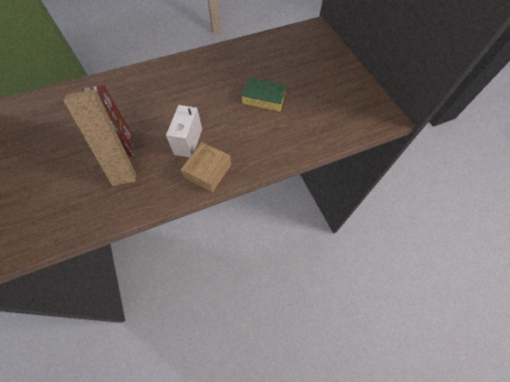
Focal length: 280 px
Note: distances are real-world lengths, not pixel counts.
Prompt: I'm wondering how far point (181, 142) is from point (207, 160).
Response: 69mm

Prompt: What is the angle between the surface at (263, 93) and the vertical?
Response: 90°

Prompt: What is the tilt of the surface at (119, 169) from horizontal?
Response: 70°

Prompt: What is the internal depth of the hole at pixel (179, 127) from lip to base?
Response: 11mm

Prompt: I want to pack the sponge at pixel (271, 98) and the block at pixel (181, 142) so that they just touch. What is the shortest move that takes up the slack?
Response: 132mm

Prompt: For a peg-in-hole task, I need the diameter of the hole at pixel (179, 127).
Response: 22mm

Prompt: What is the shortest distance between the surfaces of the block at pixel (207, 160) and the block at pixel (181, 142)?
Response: 16mm

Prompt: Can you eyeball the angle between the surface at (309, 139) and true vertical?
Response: 90°

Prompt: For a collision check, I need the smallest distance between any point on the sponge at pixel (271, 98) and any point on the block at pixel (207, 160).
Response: 179mm

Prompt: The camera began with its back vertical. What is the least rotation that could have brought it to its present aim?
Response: 63°

